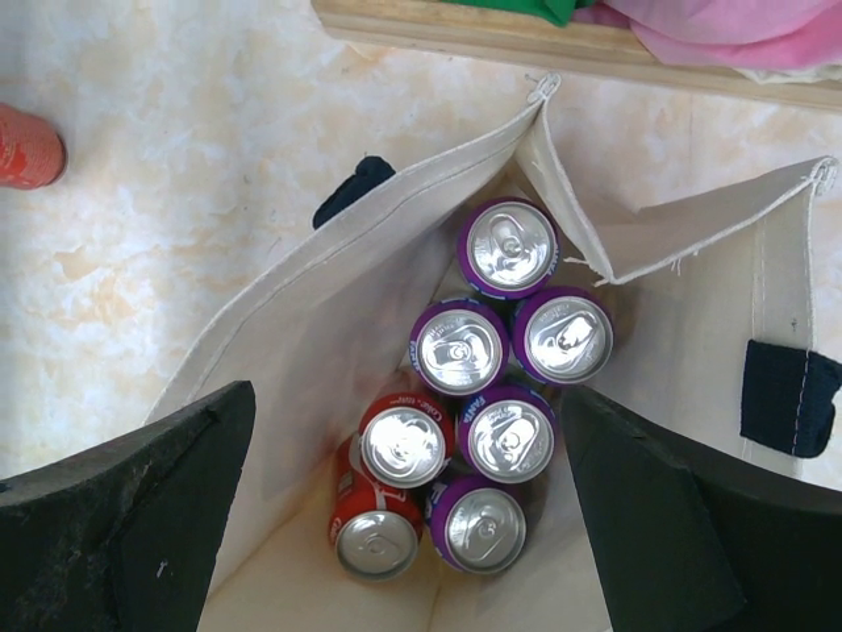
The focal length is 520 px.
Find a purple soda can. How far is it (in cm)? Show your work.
Position in the image: (475, 516)
Edge pixels: (428, 524), (525, 524)
Size in the image = 525 - 428 = 97 px
Real size ≈ 6.4 cm
Depth = focal length * real size / size in the image = 520 * 6.4 / 97 = 34.3 cm
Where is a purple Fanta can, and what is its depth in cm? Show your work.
Position in the image: (507, 421)
Edge pixels: (506, 385), (506, 482)
Size in the image = 482 - 385 = 97 px
Real size ≈ 6.2 cm
Depth = focal length * real size / size in the image = 520 * 6.2 / 97 = 33.2 cm
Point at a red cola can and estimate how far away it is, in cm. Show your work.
Position in the image: (33, 157)
Edge pixels: (33, 115), (33, 188)
Size in the image = 188 - 115 = 73 px
Real size ≈ 5.9 cm
Depth = focal length * real size / size in the image = 520 * 5.9 / 73 = 42.0 cm
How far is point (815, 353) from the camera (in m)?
0.168
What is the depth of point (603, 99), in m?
0.410
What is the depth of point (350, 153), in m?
0.430
